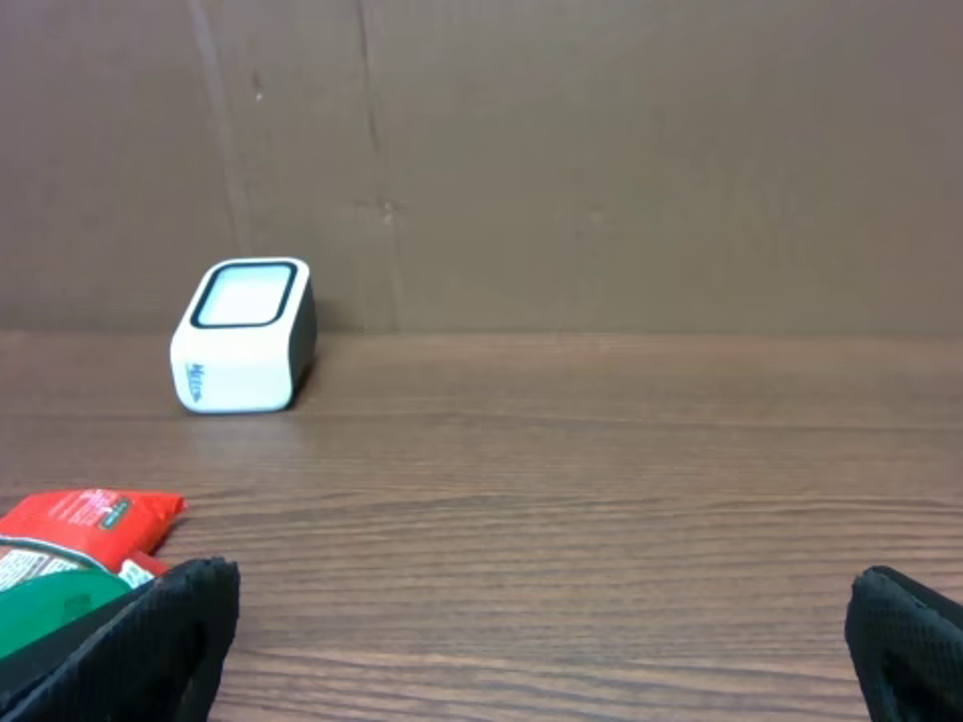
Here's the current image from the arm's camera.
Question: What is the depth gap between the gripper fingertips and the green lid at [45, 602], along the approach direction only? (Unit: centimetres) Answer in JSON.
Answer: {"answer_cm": 9.7}

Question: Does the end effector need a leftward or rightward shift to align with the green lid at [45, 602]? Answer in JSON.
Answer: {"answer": "left"}

